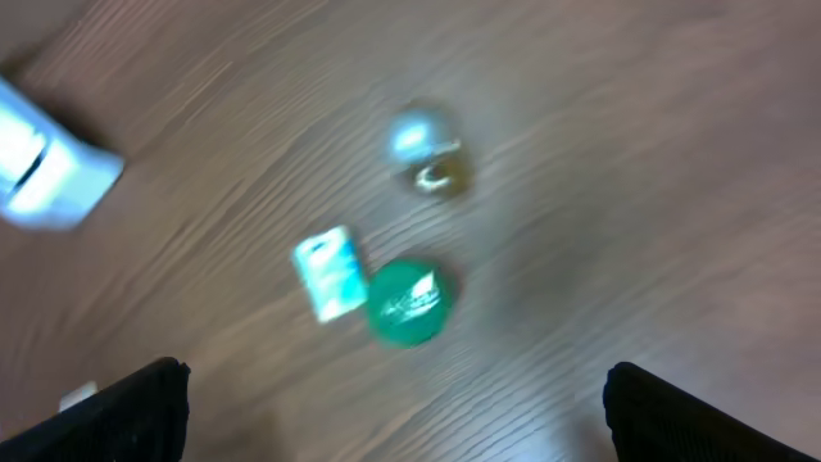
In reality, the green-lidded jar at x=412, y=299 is 62 mm wide.
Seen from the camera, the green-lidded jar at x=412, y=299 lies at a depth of 309 mm.
